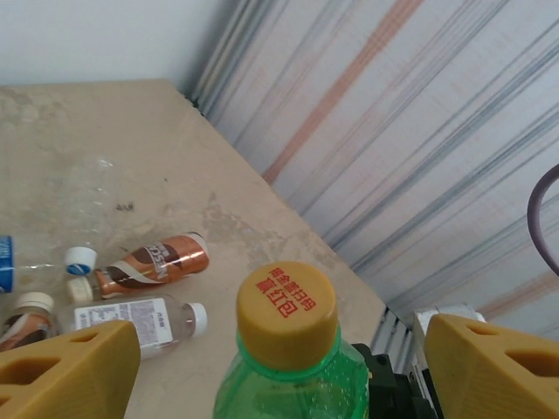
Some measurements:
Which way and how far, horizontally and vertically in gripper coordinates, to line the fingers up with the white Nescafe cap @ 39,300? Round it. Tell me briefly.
Move 24 cm left and 16 cm down.

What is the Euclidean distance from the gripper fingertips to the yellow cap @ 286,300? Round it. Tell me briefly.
It's 1 cm.

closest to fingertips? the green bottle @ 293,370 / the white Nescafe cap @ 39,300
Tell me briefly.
The green bottle sits closer.

